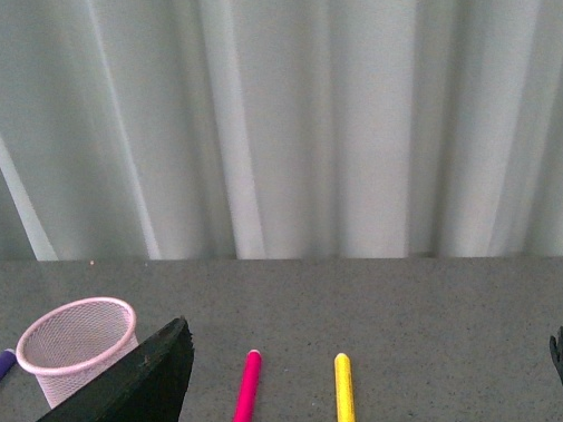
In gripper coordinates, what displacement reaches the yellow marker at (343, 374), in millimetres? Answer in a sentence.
Measured from the fingertips in the gripper frame, the yellow marker at (343, 374) lies 5 millimetres to the right, 268 millimetres down and 233 millimetres forward.
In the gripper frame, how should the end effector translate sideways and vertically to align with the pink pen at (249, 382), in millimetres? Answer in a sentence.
To center the pink pen at (249, 382) on the tool axis, the gripper moves 87 millimetres to the left and 269 millimetres down.
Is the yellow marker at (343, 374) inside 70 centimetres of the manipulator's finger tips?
Yes.
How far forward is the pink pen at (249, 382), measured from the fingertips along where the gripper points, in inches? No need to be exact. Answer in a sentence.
In the pointing direction, the distance still to close between the jaws and the pink pen at (249, 382) is 9 inches.
